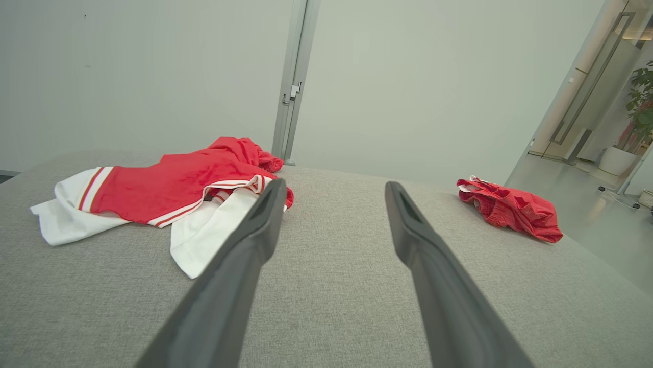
[INFO] more distant of point (x=306, y=313) / point (x=375, y=222): point (x=375, y=222)
[INFO] distant one of point (x=114, y=313), point (x=443, y=211): point (x=443, y=211)
[INFO] nearer item, point (x=74, y=109) vs point (x=460, y=67): point (x=74, y=109)
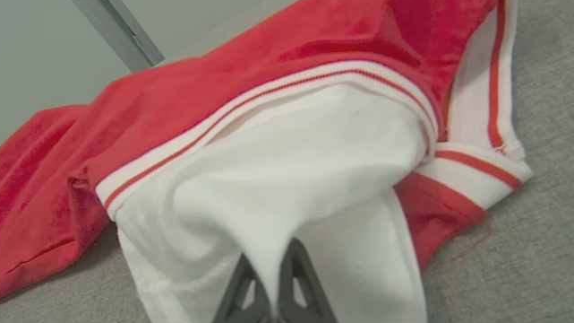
[INFO] more distant of point (x=81, y=51) / point (x=479, y=250): point (x=81, y=51)
[INFO] distant one of point (x=459, y=141), point (x=244, y=215): point (x=459, y=141)
[INFO] nearer item, point (x=552, y=91) vs point (x=25, y=157): point (x=552, y=91)
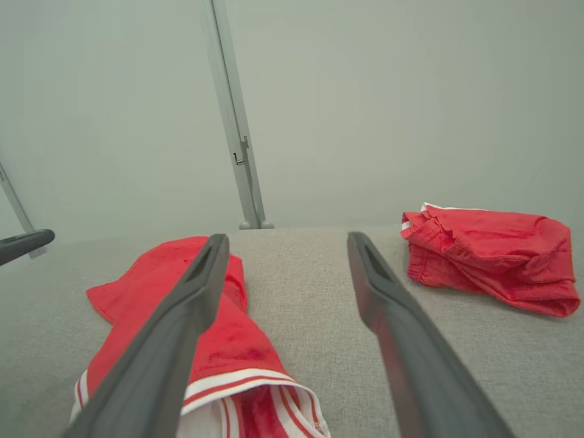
[INFO] more distant of point (x=208, y=84) / point (x=427, y=302): point (x=208, y=84)
[INFO] distant one of point (x=370, y=405), point (x=17, y=148): point (x=17, y=148)
[INFO] nearer item, point (x=227, y=198) vs point (x=64, y=277): point (x=64, y=277)
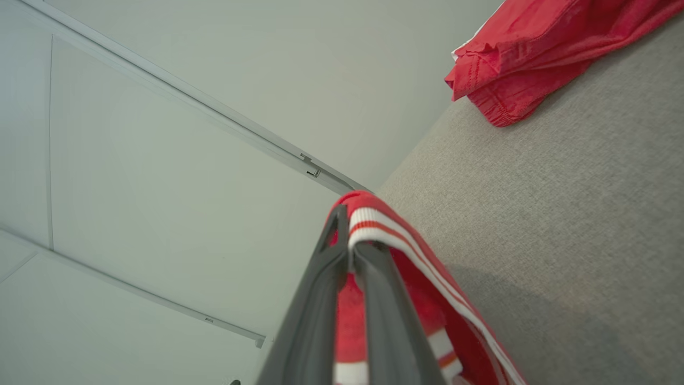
[INFO] more distant of point (x=471, y=104) / point (x=375, y=33): point (x=375, y=33)
[INFO] distant one of point (x=130, y=22), point (x=466, y=195): point (x=130, y=22)
[INFO] nearer item, point (x=324, y=69) vs point (x=124, y=312): point (x=324, y=69)
